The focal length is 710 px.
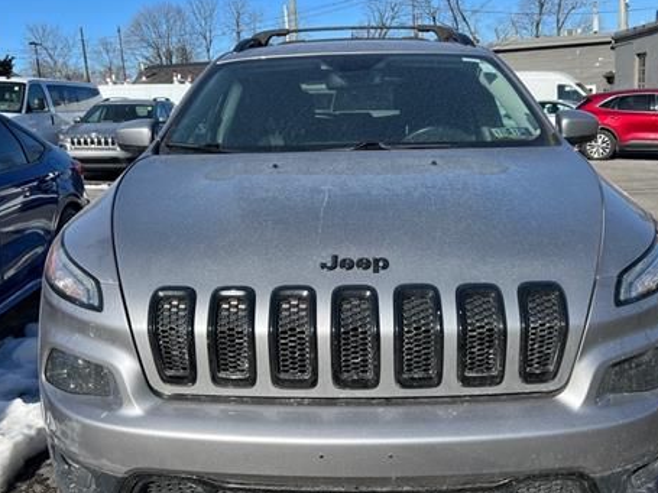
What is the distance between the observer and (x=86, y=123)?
44.8ft

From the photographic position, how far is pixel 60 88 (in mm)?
15622

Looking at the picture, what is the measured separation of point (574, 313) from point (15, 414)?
104 inches

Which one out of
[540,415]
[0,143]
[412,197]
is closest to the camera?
[540,415]

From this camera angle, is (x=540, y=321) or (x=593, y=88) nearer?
(x=540, y=321)

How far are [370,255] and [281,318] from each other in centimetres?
32

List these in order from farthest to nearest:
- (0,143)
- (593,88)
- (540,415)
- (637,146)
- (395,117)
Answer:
1. (593,88)
2. (637,146)
3. (0,143)
4. (395,117)
5. (540,415)

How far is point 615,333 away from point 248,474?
107 cm

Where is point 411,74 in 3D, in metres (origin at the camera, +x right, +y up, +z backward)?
(0.41, 0.85, -3.57)

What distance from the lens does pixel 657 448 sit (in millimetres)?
1983

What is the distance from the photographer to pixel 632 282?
6.74 feet

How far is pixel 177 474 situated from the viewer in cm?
192

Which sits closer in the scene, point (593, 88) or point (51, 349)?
point (51, 349)

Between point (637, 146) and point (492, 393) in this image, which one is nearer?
point (492, 393)

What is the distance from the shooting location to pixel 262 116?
3355mm

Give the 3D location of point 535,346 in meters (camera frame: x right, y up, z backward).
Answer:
(0.56, -0.27, -1.92)

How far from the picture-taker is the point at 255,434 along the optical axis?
185 cm

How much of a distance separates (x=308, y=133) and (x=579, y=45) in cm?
3457

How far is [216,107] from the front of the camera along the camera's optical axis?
11.5 ft

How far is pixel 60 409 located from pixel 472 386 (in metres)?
1.17

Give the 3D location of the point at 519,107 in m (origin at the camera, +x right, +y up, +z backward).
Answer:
(0.90, 0.66, -3.40)

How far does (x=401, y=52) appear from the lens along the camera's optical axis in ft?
12.2

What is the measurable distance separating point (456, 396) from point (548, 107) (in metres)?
17.6
